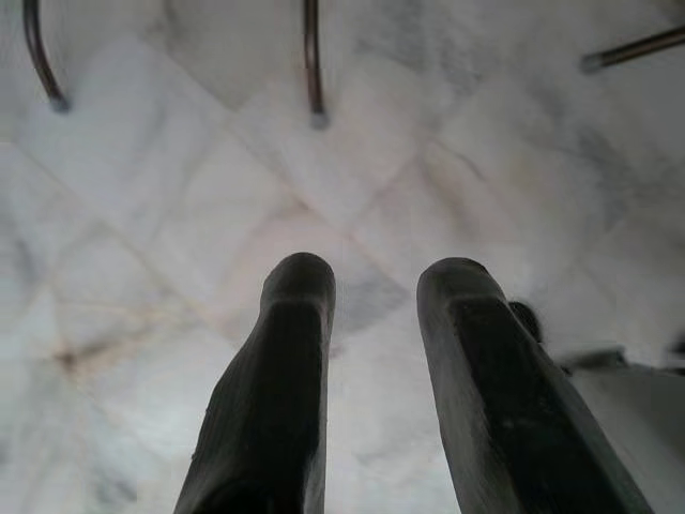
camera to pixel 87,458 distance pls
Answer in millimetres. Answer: About 722 millimetres from the camera.
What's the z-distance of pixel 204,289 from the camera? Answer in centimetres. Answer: Pixel 204,289 sits about 69.5 centimetres away.
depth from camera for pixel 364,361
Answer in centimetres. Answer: Pixel 364,361 sits about 65.7 centimetres away.
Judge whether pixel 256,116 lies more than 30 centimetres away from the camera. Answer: Yes.
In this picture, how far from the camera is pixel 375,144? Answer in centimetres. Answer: I'd say 66.3 centimetres.
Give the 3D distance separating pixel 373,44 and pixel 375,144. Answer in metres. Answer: approx 0.154 metres
